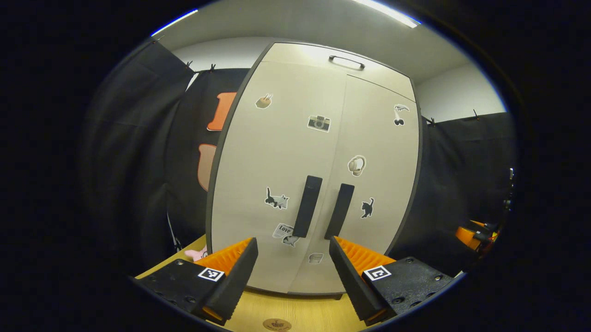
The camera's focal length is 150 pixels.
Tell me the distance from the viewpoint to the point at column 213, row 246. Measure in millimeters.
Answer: 337 mm
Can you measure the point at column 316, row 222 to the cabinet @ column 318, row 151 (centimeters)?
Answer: 20.0 cm
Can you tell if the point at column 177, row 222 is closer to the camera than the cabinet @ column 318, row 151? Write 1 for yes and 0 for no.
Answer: 0
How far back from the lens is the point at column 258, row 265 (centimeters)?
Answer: 34.7 cm
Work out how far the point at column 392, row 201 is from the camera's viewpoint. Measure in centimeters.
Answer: 34.8 cm
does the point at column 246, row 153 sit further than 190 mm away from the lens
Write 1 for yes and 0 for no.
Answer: 1
